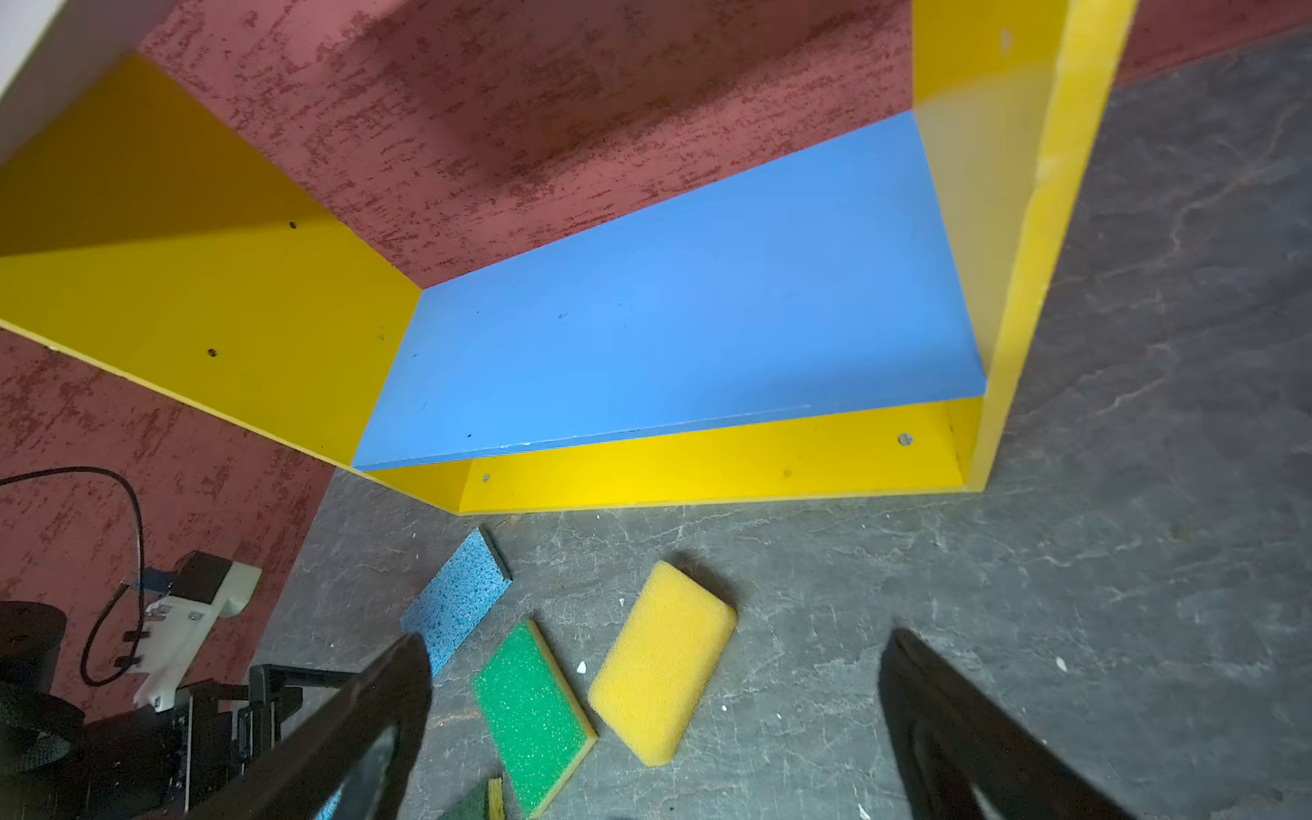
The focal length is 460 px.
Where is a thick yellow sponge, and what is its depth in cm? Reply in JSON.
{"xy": [663, 659], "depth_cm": 33.6}
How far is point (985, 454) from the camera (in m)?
0.27
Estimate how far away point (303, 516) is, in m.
0.72
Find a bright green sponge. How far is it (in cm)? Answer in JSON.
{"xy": [544, 736], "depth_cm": 35.5}
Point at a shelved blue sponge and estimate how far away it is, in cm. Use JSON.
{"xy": [471, 582], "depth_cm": 46.6}
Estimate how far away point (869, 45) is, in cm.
42.1
